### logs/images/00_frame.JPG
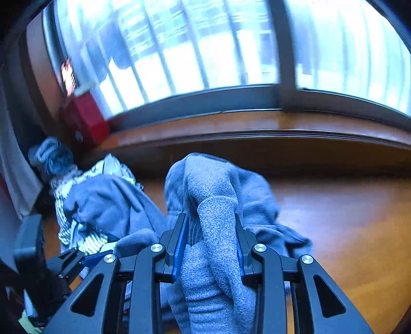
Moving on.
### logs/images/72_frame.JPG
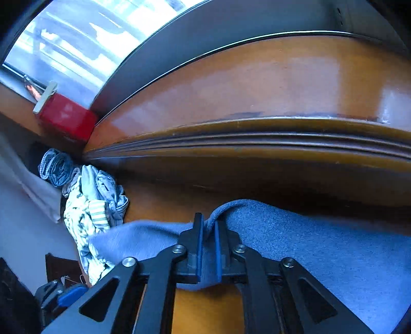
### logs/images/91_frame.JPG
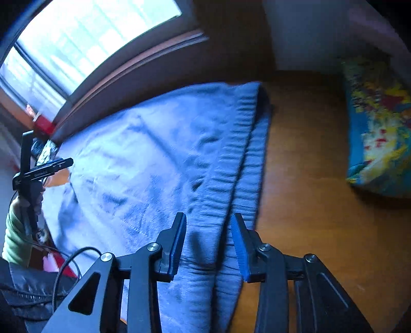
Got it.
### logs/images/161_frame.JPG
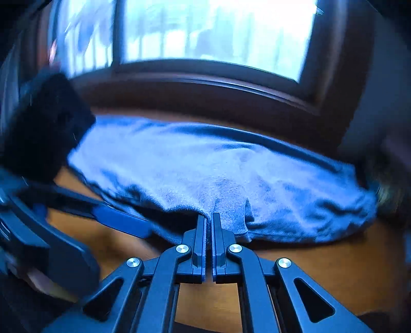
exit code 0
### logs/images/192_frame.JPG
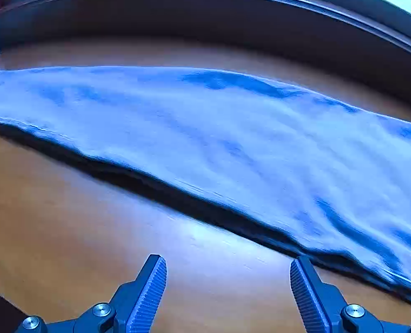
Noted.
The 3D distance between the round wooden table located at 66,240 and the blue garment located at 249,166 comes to 5.5 inches.
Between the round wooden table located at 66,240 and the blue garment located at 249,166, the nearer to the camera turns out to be the round wooden table.
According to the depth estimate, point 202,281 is 5.5 inches from the camera.
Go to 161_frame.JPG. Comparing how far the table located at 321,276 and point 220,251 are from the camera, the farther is the table located at 321,276.
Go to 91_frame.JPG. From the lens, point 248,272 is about 2.4 inches away.
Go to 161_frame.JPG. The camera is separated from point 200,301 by 5.0 inches.
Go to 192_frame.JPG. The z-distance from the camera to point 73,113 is 8.6 inches.
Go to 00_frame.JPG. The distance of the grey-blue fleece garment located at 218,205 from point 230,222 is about 0.5 inches.
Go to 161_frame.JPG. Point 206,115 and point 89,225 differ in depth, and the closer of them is point 89,225.
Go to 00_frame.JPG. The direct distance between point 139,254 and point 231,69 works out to 18.0 inches.
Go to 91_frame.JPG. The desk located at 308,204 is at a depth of 4.6 inches.
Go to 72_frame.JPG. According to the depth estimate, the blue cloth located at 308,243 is 3.0 inches from the camera.
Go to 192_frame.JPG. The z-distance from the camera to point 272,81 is 9.9 inches.
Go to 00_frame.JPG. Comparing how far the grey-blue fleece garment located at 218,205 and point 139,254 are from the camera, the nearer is point 139,254.
